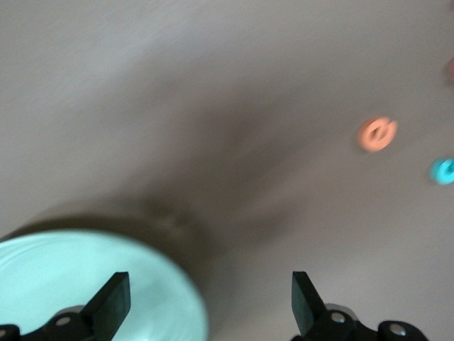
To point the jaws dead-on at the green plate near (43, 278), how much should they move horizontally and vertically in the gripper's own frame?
Left 130 millimeters, then down 20 millimeters.
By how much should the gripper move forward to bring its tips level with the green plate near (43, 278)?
40 millimeters.
